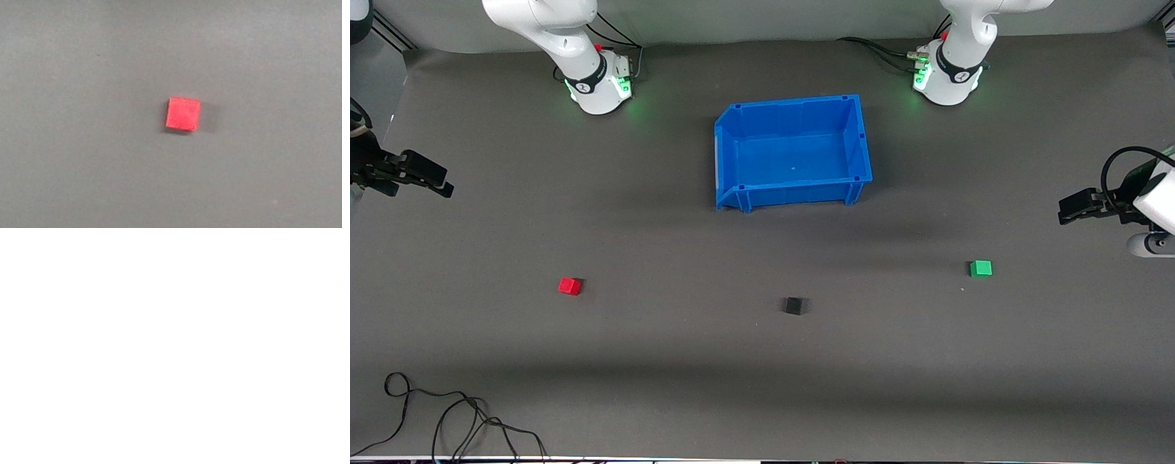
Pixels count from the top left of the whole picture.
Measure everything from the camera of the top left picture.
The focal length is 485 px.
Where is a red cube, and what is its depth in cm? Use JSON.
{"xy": [182, 115], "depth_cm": 57.6}
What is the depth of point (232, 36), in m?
0.594
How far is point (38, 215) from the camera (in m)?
0.625
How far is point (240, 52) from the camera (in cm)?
59.6
